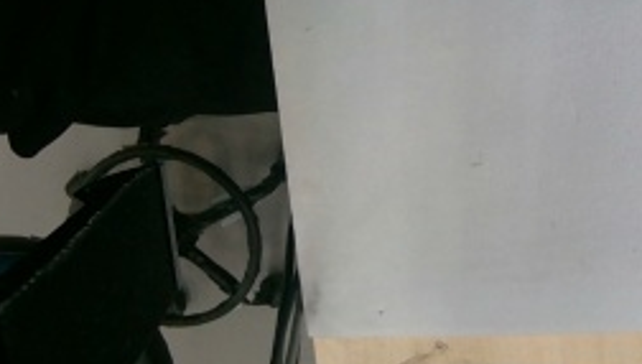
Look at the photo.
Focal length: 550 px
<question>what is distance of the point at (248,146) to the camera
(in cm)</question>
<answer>The point at (248,146) sits about 100.7 cm away.</answer>
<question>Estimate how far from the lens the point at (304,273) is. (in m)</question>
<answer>About 0.317 m from the camera.</answer>
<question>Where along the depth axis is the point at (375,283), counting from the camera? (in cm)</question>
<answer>It's about 31.2 cm away.</answer>
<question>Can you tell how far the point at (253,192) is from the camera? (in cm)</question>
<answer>Somewhere near 91.4 cm.</answer>
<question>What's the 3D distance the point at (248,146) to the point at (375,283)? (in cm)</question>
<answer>Best guess: 72.3 cm.</answer>
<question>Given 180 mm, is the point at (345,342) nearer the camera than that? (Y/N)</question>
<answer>N.</answer>
